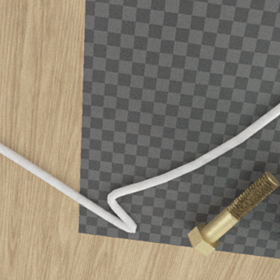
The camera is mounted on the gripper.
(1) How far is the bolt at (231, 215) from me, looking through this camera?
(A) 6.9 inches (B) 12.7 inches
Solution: B
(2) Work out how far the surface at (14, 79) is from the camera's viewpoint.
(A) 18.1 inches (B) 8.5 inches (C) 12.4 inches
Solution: C
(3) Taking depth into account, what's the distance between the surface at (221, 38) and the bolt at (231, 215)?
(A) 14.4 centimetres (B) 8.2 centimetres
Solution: A
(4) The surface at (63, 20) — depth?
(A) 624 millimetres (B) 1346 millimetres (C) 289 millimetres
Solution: C
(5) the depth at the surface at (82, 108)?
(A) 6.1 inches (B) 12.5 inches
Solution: B
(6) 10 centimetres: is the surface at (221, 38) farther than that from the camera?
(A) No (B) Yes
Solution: B
